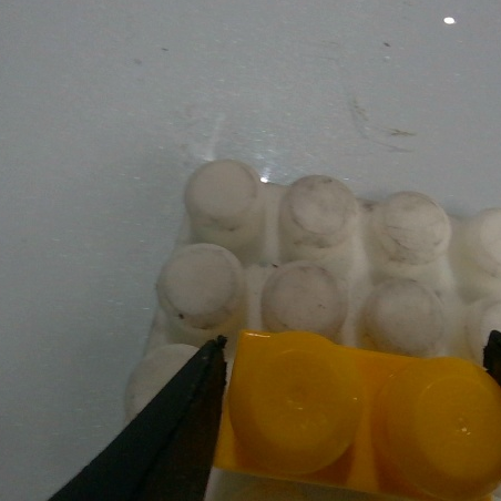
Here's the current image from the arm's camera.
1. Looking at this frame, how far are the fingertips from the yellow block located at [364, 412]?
1.9 centimetres
